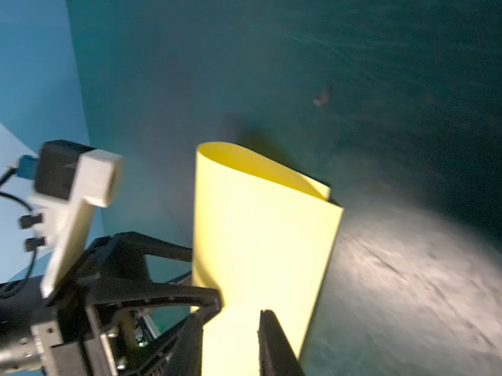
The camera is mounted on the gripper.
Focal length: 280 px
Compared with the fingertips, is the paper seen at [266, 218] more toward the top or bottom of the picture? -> top
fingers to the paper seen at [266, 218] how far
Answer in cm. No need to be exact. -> 6 centimetres
